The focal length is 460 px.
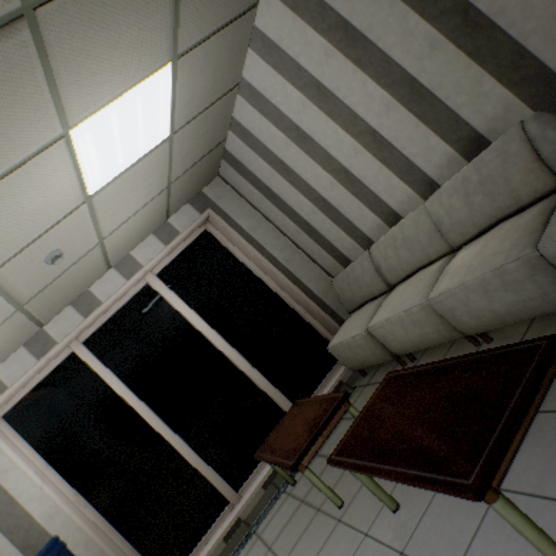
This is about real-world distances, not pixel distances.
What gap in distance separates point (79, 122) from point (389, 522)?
3.35 meters

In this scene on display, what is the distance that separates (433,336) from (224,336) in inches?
113

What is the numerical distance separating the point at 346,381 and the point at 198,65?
421cm

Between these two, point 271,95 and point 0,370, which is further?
point 0,370

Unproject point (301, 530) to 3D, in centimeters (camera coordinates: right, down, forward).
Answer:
(20, 217, 411)

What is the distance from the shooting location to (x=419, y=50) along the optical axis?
3.15 m

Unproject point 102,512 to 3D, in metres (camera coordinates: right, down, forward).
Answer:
(-1.94, 2.56, 5.20)

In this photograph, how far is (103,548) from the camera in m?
4.93

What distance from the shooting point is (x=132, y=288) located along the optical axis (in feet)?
19.4

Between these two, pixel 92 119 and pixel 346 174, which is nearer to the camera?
pixel 92 119

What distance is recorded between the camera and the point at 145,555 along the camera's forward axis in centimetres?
519

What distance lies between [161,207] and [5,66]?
3341 millimetres

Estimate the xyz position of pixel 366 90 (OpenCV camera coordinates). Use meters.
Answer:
(0.73, -1.56, 3.71)

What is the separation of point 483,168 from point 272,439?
3388mm

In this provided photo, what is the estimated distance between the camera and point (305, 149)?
188 inches

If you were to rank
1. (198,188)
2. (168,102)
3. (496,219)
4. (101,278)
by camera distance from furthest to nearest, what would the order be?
(198,188), (101,278), (168,102), (496,219)

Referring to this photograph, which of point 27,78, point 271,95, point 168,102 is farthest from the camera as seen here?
point 271,95

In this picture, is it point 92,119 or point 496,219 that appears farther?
point 496,219

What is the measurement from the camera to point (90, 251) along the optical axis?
4.83 meters

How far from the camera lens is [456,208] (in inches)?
148

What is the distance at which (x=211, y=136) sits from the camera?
515 cm

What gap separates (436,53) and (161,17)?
1870 millimetres

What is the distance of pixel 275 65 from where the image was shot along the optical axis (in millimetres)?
4169
